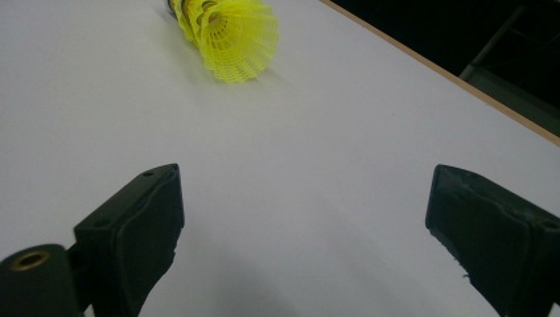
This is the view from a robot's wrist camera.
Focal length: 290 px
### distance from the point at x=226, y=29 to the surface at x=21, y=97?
I get 15.3 centimeters.

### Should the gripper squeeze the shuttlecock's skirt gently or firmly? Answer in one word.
Gently

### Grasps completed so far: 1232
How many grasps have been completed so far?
1232 grasps

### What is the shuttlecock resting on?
A white tabletop

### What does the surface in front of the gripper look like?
Flat, plain and whitish

